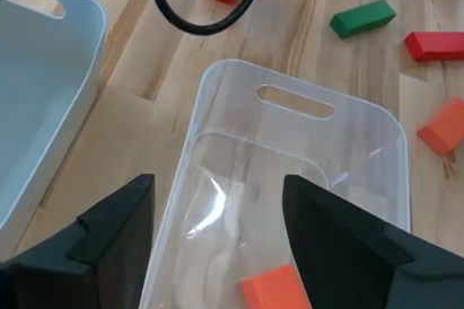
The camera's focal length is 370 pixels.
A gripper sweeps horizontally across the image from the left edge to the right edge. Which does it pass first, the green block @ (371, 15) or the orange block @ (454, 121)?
the green block
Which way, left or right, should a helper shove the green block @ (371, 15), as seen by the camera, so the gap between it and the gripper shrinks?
left
